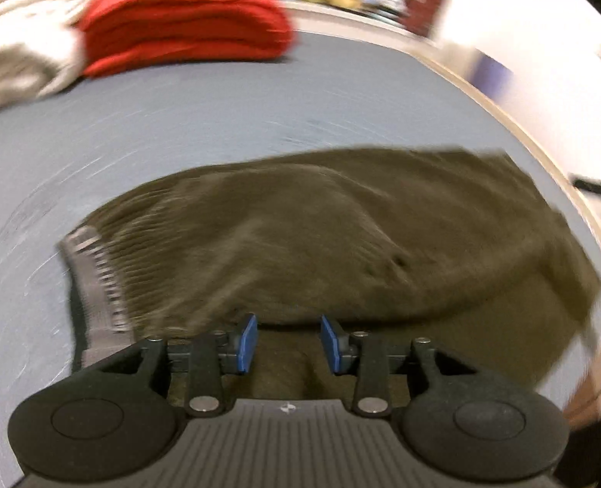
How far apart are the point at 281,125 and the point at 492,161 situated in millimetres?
519

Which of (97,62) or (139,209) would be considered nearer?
(139,209)

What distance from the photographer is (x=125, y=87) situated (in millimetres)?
517

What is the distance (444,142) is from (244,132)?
0.468 meters

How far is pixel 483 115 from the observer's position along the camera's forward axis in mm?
882

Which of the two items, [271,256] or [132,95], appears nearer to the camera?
[271,256]

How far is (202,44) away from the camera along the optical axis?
60.3 centimetres

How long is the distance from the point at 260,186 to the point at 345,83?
0.560 meters

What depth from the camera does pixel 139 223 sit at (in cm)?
26.6

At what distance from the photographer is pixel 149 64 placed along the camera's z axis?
0.593 meters

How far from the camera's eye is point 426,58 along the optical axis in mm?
1210

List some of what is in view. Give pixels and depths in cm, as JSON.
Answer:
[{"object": "grey waistband", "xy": [97, 286], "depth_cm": 20.9}, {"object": "grey bed cover", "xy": [163, 128], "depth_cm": 41.9}, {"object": "pants", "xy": [318, 240], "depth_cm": 27.6}, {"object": "folded red garment", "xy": [183, 33], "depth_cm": 54.9}]

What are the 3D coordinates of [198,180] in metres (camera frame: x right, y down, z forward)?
(-0.125, -0.079, 0.329)

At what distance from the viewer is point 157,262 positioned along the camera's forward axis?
0.811ft

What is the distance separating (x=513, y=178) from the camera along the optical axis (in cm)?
55.1

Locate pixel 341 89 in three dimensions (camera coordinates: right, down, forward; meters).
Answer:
(0.110, -0.401, 0.658)

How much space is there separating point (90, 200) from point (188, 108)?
0.276 metres

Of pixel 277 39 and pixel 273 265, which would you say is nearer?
pixel 273 265
